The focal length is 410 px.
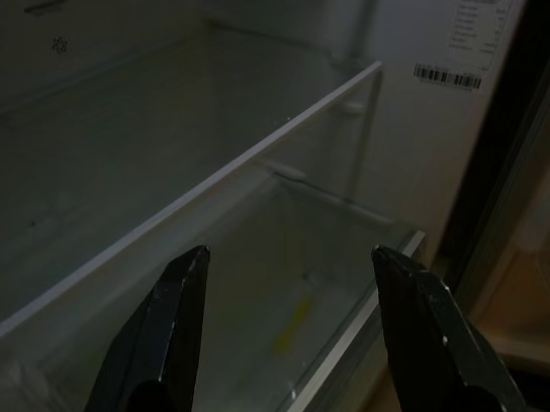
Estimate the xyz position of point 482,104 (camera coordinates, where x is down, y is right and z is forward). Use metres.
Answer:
(-0.094, 0.193, 0.386)

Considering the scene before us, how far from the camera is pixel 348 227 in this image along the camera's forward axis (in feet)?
1.866

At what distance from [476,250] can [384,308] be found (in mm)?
424

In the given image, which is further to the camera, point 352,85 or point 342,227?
point 342,227

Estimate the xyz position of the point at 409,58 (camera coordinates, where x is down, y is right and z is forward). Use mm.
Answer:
(-142, 129, 398)

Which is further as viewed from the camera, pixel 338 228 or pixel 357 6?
pixel 338 228

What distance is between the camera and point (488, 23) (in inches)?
13.58

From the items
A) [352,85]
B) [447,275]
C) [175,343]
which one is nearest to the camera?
[175,343]

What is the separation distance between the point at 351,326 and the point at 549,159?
239 mm

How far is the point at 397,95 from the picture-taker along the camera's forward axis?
0.426 m

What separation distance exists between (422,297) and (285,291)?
0.552 metres

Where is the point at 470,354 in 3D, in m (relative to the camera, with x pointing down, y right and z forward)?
(0.025, 0.033, 0.069)

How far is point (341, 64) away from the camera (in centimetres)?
44.6

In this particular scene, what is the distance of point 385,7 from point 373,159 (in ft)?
0.537

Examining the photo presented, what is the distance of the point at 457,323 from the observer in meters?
0.075

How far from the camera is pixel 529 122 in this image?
1.197 ft

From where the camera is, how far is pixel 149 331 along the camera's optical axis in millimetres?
74

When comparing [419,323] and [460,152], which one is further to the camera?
[460,152]

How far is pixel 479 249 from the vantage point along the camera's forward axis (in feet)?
1.542

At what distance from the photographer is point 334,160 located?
518 millimetres

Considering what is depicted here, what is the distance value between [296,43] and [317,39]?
1.13 inches

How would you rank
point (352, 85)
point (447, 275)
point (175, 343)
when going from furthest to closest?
point (447, 275) → point (352, 85) → point (175, 343)

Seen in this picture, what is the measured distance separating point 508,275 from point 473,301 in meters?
0.053
